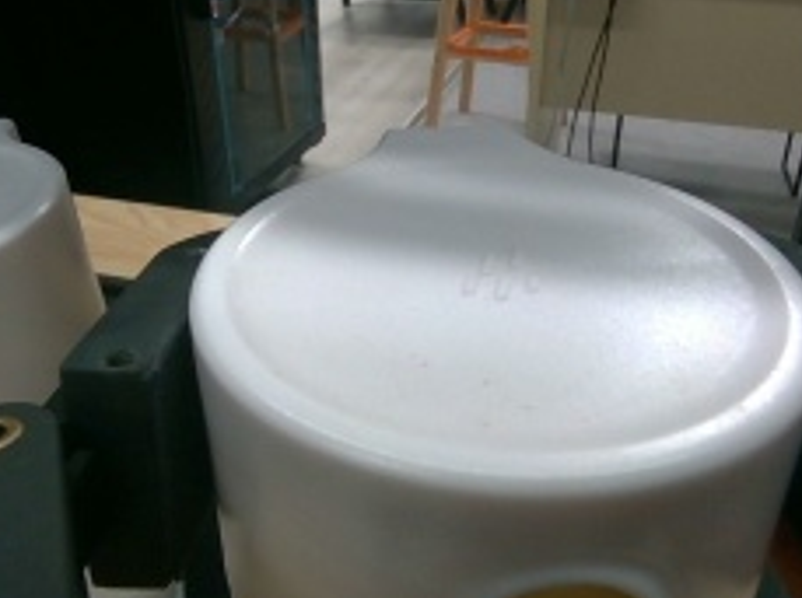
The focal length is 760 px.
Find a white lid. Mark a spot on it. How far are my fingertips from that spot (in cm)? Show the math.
Where the fingertips would meet: at (471, 274), depth ≈ 11.2 cm
White lid: at (488, 312), depth ≈ 6.1 cm
Forward = object depth − fingertip depth = 6.1 − 11.2 = -5.1 cm
Right of the fingertips ≈ -0.3 cm
Down from the fingertips ≈ 0.0 cm
Total distance = √(forward² + right² + down²) = √((-5.1)² + (-0.3)² + 0.0²) = 5.1 cm
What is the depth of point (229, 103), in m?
1.579
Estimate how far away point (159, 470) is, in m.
0.064
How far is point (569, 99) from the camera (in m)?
1.492
